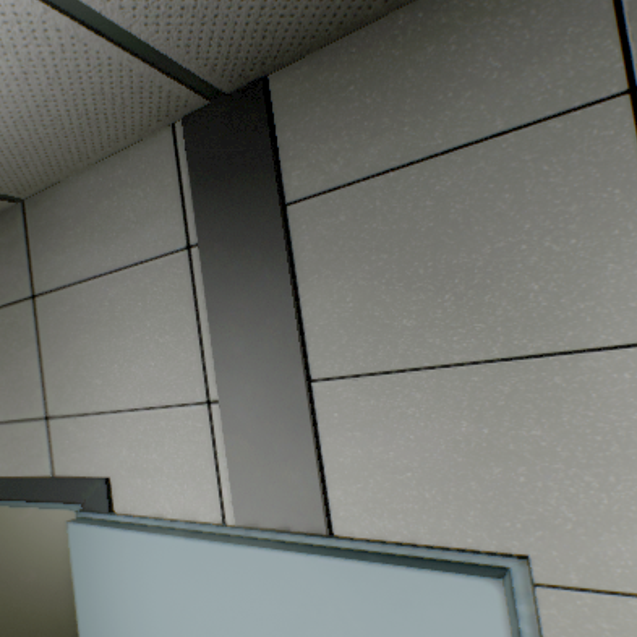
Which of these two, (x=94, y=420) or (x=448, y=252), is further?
(x=94, y=420)

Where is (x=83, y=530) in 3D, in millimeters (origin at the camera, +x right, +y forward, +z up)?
(-807, 1643, -730)

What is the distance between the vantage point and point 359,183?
1362mm

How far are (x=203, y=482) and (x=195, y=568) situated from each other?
26 centimetres

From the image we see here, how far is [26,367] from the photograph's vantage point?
195 centimetres

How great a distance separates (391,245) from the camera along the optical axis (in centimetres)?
132

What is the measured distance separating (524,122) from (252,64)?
0.68m

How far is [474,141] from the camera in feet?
4.10

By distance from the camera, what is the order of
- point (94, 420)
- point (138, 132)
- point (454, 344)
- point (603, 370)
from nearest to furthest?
point (603, 370) < point (454, 344) < point (138, 132) < point (94, 420)

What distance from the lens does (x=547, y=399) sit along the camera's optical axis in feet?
3.86

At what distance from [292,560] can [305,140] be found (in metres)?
1.07

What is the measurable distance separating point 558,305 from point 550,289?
37 mm

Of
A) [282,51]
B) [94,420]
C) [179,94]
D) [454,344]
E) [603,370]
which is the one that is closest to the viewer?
[603,370]

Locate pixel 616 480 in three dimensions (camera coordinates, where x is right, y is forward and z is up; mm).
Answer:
(580, 1122, -326)

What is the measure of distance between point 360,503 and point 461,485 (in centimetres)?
26

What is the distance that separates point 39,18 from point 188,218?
25.9 inches

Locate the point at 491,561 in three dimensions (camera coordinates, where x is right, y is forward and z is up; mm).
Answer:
(331, 1059, -479)

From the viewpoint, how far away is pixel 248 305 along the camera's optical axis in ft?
4.79

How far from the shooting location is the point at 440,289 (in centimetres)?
127

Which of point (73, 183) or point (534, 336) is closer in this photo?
point (534, 336)

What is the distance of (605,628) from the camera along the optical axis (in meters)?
1.12

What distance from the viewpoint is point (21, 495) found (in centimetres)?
192

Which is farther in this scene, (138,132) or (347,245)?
(138,132)
